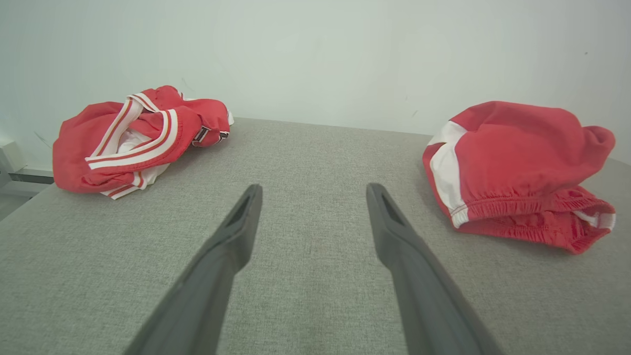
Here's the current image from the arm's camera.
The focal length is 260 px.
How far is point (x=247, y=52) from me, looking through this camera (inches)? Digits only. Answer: 23.7
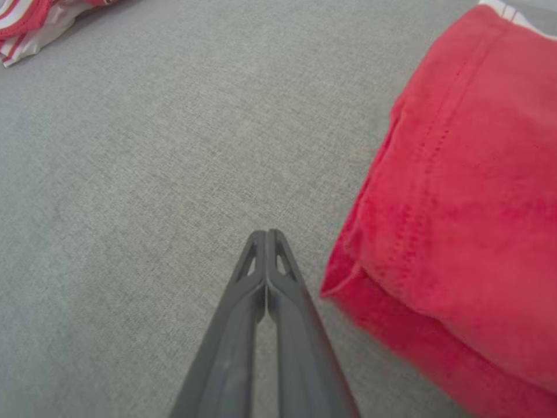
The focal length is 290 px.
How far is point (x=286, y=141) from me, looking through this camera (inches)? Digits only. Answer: 6.3
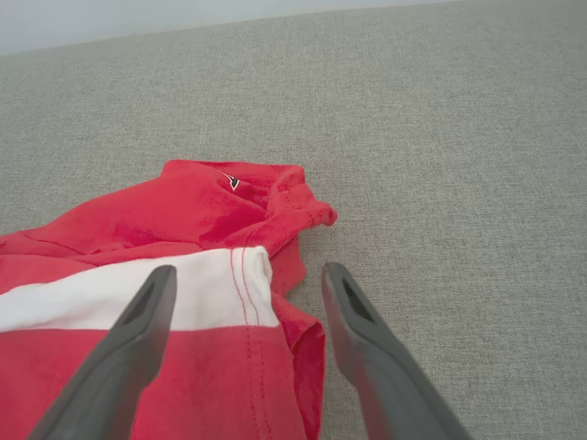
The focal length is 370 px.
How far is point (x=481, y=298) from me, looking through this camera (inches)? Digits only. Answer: 7.5
